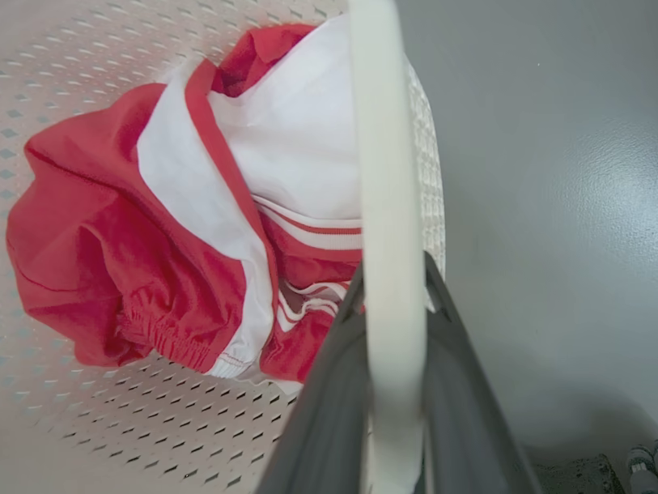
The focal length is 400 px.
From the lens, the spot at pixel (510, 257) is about 22.3 cm away.
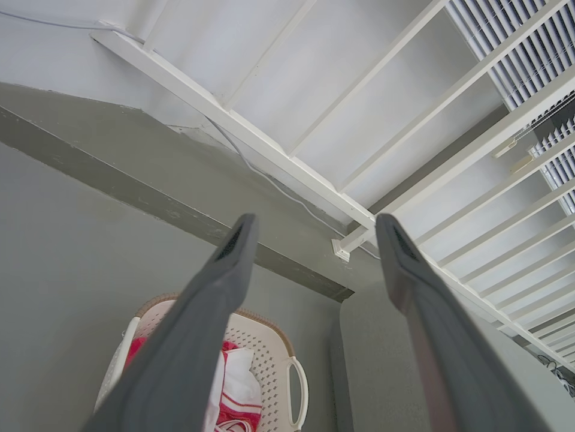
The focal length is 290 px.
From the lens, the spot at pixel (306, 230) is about 98.6 cm away.
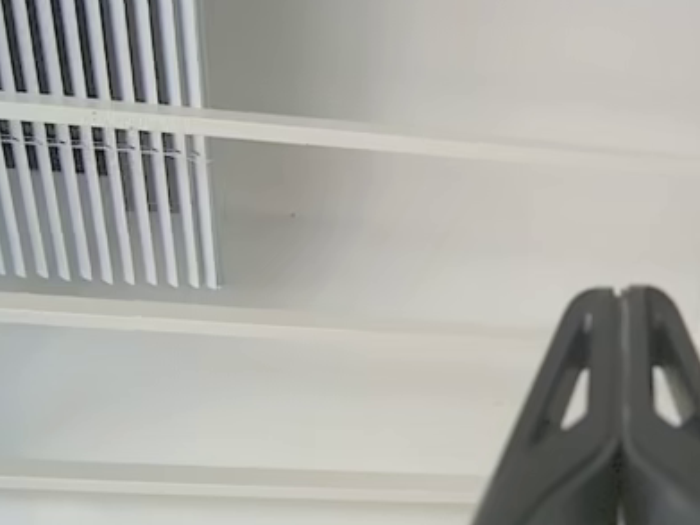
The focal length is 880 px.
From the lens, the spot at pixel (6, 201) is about 89.7 cm away.
